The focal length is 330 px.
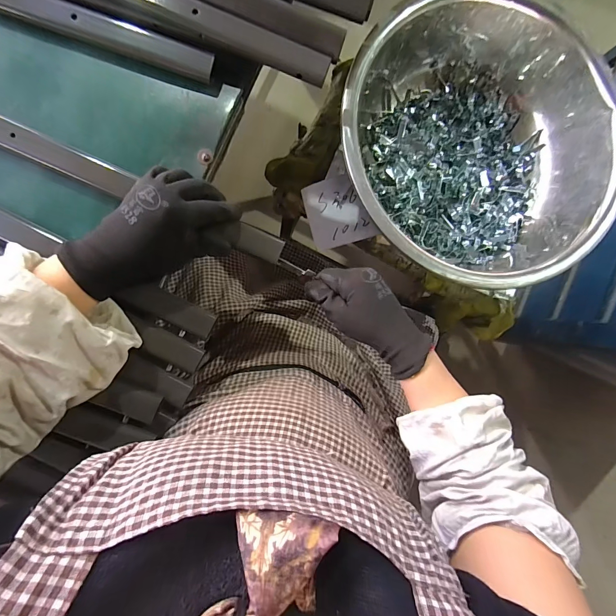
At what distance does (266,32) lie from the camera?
1.104 ft

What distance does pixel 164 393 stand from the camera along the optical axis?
32.4 centimetres

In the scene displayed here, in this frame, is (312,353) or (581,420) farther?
(581,420)

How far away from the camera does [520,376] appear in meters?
1.183

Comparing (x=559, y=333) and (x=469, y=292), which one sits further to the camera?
(x=559, y=333)

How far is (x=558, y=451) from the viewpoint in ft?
4.324

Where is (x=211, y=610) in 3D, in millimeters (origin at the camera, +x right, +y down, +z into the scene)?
(-46, 142, 148)

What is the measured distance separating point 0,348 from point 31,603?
0.596ft

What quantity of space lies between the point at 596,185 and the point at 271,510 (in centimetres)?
56.8

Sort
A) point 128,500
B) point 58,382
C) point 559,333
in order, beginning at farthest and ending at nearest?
point 559,333 → point 58,382 → point 128,500

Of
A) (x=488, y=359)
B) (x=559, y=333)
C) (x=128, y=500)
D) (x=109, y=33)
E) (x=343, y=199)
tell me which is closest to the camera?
(x=128, y=500)

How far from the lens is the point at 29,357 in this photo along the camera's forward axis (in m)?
0.242

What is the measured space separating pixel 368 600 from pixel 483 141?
0.592m

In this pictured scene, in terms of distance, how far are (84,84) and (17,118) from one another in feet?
0.247

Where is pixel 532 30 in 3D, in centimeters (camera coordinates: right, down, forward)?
(30.9, -38.2, 47.0)

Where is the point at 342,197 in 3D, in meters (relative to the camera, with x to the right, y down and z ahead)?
(0.051, -0.167, 0.500)

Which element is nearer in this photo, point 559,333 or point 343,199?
point 343,199

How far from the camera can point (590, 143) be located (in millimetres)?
471

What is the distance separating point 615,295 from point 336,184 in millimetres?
708

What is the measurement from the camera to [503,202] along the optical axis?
49.4 cm

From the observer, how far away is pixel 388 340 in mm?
327

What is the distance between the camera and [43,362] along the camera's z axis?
0.811ft

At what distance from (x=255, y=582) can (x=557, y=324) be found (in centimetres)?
95.6
